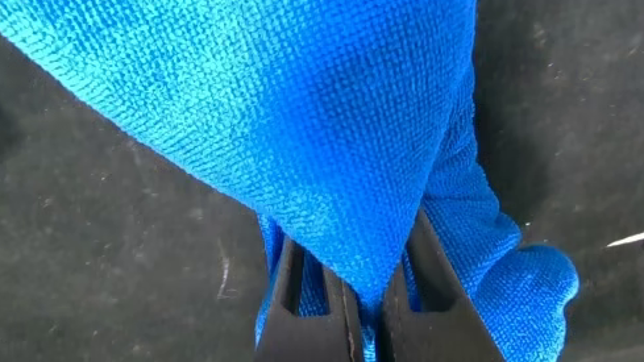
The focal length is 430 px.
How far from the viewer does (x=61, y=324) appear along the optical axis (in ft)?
0.48

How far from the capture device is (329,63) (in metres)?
0.08

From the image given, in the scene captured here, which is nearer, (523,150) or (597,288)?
(523,150)

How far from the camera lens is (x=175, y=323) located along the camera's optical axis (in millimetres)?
155

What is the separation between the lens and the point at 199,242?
0.14 m

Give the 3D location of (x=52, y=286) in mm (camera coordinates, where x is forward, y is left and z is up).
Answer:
(140, 91, -36)

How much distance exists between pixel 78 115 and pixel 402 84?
3.63 inches

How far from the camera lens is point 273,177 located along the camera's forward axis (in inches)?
3.39

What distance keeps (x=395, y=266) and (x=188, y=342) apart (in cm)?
10.7

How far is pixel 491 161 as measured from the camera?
154 millimetres

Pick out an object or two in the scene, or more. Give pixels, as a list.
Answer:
- blue cloth (295, 80)

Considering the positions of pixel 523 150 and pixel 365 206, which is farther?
pixel 523 150

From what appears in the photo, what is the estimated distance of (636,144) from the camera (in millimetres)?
161

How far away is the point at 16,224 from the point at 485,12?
0.517 feet

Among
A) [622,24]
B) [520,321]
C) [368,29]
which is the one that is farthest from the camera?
[622,24]

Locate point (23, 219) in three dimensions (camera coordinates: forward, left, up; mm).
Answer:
(129, 93, -12)

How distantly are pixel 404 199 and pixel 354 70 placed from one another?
28 millimetres

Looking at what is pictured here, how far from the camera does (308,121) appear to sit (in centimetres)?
8.3
